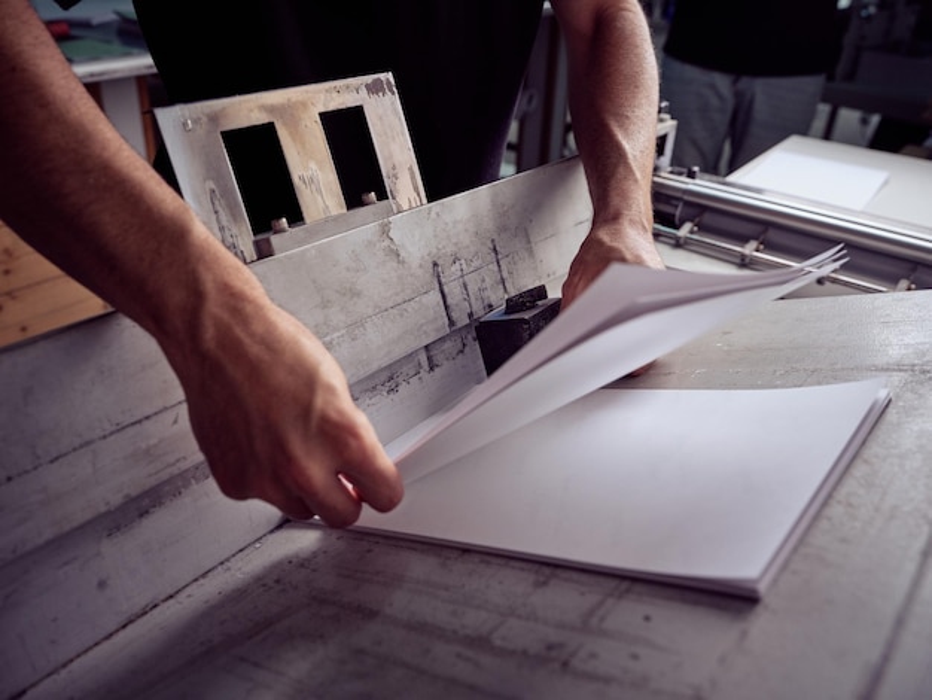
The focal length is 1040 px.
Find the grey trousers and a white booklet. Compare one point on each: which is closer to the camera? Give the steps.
Grey trousers: pixel (733, 113), depth ≈ 220.4 cm
White booklet: pixel (634, 446), depth ≈ 73.3 cm
Depths: 73.3 < 220.4
Closer to the camera: white booklet
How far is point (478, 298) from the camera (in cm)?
90.3
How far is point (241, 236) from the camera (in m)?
0.793
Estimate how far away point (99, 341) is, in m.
0.675
